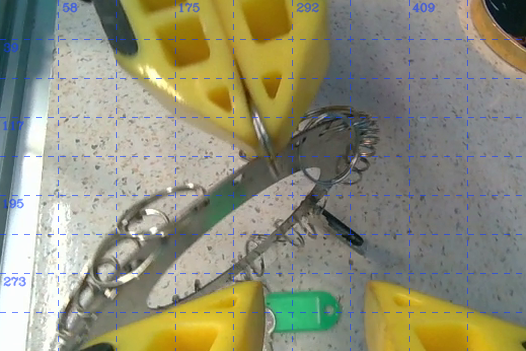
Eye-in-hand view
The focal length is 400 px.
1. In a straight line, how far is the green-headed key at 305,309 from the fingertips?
15.6 centimetres
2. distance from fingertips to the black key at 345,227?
17.8 centimetres
